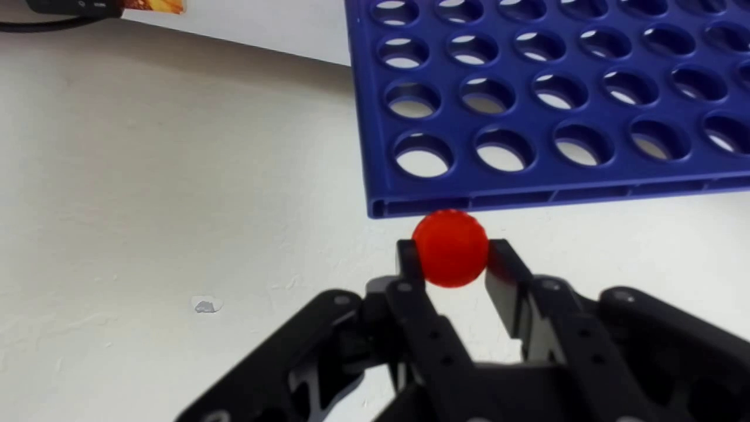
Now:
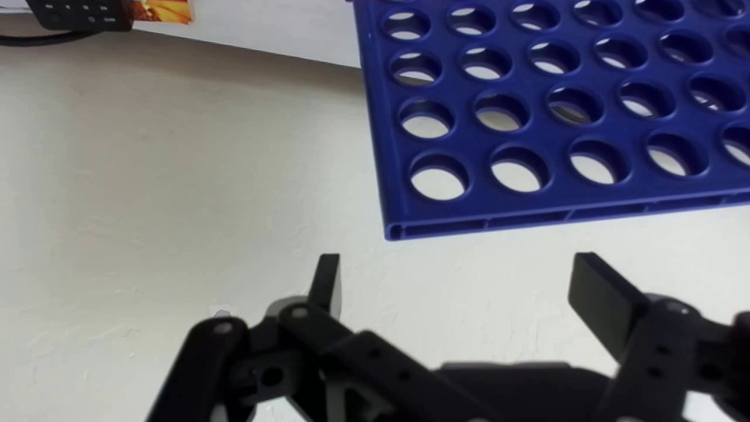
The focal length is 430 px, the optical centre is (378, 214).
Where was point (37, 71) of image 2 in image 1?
[25, 59]
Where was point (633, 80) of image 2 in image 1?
[617, 70]
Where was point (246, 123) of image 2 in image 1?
[236, 117]
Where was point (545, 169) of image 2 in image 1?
[529, 150]
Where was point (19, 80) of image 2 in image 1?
[6, 66]
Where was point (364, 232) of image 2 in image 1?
[351, 228]
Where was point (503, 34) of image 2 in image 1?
[490, 23]
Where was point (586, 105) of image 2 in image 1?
[572, 92]
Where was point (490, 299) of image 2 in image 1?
[478, 300]
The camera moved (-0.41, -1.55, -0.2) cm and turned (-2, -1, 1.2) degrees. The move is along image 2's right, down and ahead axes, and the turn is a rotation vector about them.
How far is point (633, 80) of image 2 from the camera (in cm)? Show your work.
Same point in image 1: (617, 70)
Lens distortion: small
Corrected for the turn = (617, 70) rotated by (2, 1, -1.2) degrees = (627, 46)
Disparity in y = 46 - 80 = -34 px
Pixels from centre = 46 - 214 = -168 px
Depth = (focal length × move down - pixels from centre × move ahead) / disparity = (430 × (-1.55) - (-168) × (-0.2)) / (-34) = (-666.5 - 33.6) / (-34) = -700.1 / (-34) = 20.6 cm
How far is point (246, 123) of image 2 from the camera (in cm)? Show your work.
Same point in image 1: (236, 117)
Lens distortion: small
Corrected for the turn = (236, 117) rotated by (2, 1, -1.2) degrees = (241, 105)
Disparity in y = 105 - 123 = -18 px
Pixels from centre = 105 - 214 = -109 px
Depth = (focal length × move down - pixels from centre × move ahead) / disparity = (430 × (-1.55) - (-109) × (-0.2)) / (-18) = (-666.5 - 21.8) / (-18) = -688.3 / (-18) = 38.2 cm
